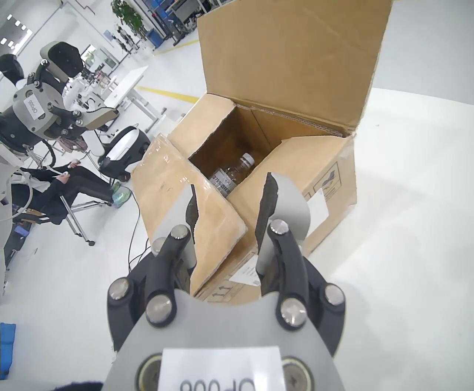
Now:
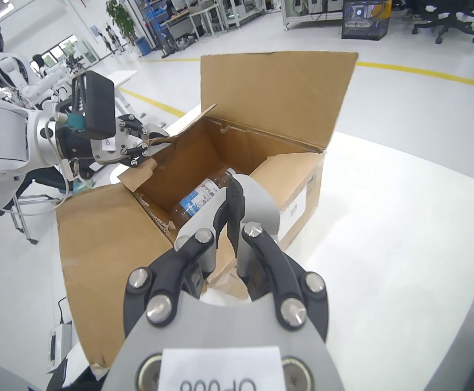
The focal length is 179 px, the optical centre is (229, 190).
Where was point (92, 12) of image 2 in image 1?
[102, 17]
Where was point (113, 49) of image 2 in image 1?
[129, 49]
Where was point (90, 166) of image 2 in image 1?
[126, 169]
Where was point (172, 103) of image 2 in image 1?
[190, 91]
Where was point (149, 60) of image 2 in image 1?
[162, 52]
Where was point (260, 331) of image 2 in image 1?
on the gripper
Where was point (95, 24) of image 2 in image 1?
[107, 29]
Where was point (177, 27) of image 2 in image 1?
[183, 8]
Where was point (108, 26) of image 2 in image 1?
[119, 27]
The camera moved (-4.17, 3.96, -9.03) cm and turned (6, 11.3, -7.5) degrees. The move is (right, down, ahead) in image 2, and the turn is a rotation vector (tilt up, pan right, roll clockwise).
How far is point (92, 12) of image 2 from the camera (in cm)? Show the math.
Match in image 1: (102, 17)
Lens distortion: too large to triangulate
Depth ≈ 435.5 cm
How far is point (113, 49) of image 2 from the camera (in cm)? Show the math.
Match in image 1: (129, 49)
Lens distortion: too large to triangulate
Depth ≈ 521.4 cm
